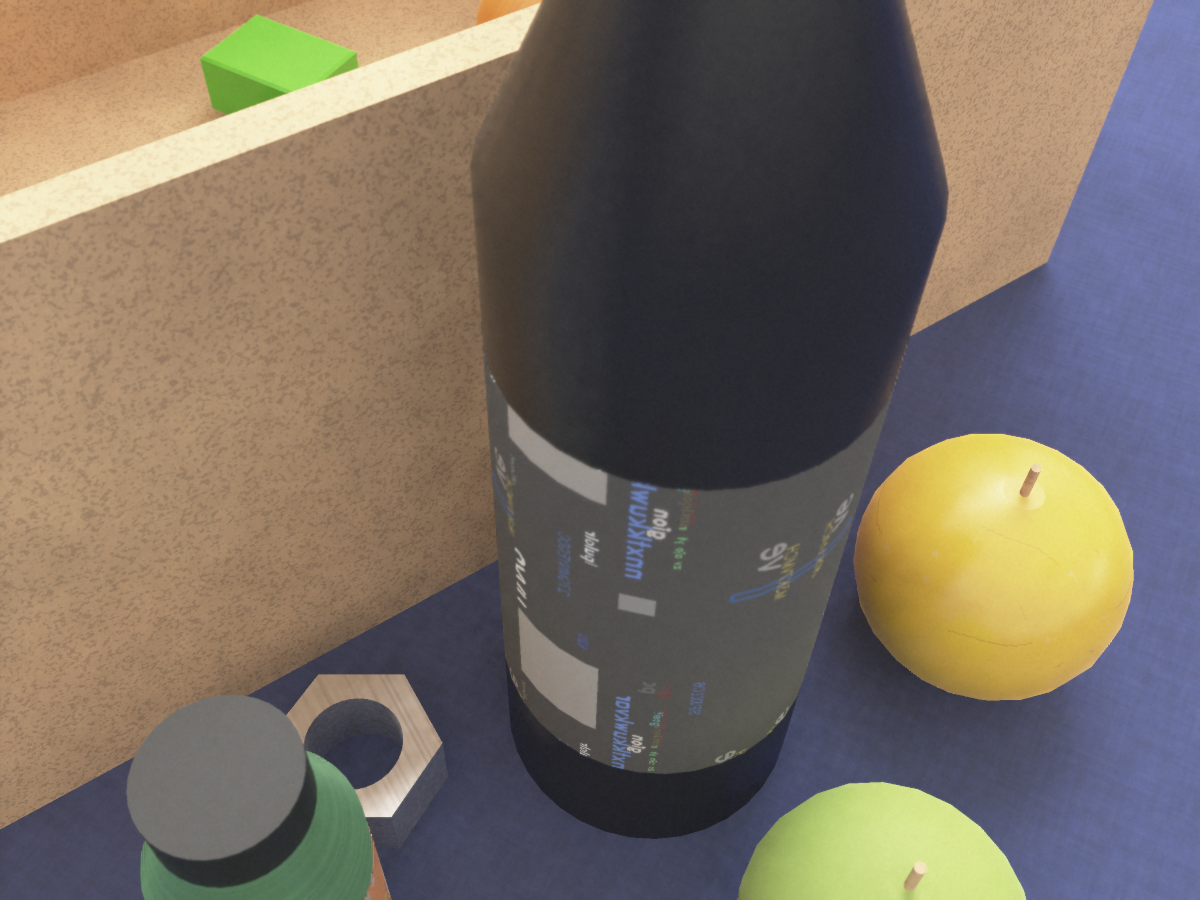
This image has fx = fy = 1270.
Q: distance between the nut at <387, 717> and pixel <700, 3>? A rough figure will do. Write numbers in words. two hundred twenty-two millimetres
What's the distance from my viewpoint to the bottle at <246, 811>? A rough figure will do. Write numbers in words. two hundred thirteen millimetres
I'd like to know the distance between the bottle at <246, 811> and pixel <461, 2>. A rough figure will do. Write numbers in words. four hundred twenty-three millimetres
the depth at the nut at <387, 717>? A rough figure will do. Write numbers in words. three hundred twenty-nine millimetres
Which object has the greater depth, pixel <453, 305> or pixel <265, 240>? pixel <453, 305>
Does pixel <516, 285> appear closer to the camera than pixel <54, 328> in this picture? yes
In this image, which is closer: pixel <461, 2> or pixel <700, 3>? pixel <700, 3>
